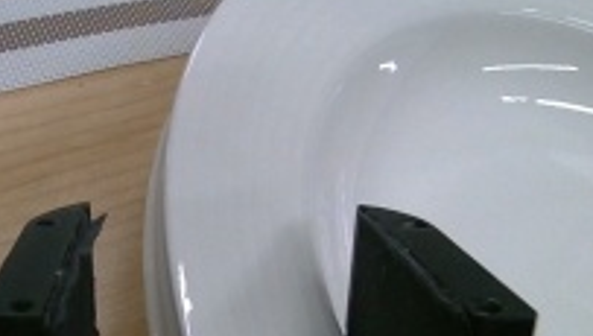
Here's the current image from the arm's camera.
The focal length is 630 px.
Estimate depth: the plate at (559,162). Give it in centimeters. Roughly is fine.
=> 19 cm
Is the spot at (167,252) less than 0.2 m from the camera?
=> yes
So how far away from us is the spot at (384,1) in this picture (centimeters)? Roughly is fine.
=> 16 cm
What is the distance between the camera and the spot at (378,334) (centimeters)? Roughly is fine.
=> 9 cm
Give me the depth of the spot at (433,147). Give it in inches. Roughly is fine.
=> 7 in
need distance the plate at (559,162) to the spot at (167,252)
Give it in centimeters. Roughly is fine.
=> 13 cm
